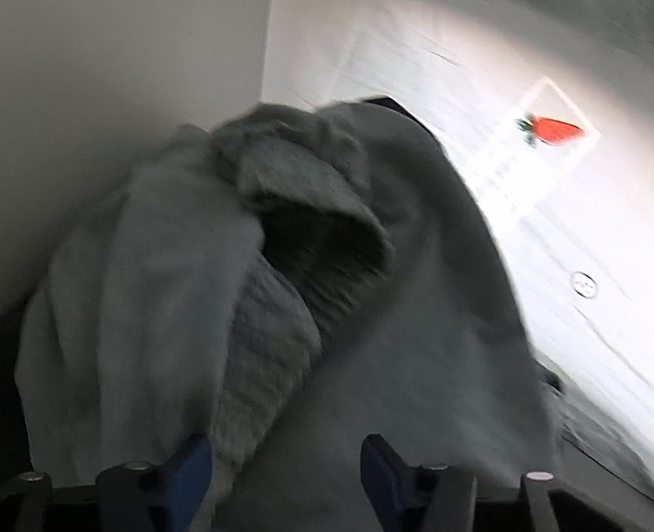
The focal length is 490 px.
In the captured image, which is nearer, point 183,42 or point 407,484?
point 407,484

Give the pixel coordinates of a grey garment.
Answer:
(352, 313)

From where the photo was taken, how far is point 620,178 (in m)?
0.418

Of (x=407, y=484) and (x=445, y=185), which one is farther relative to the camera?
(x=445, y=185)

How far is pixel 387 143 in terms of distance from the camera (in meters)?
0.258

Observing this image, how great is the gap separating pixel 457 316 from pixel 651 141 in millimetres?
332

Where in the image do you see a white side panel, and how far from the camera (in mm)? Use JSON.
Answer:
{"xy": [60, 86], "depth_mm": 277}

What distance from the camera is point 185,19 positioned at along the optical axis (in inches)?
13.70

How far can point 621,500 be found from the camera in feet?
1.636

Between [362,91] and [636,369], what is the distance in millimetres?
452

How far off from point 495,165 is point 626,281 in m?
0.189

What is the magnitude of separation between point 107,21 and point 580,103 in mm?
420

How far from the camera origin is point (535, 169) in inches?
18.52

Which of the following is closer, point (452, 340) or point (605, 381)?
point (452, 340)

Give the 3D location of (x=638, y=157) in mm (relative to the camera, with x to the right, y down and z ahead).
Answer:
(307, -116, 399)

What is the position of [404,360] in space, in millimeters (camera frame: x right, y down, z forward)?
(36, 42, 217)

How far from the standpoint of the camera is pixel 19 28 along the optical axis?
0.746 feet

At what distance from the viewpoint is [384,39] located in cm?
50.2

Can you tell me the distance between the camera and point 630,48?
14.29 inches
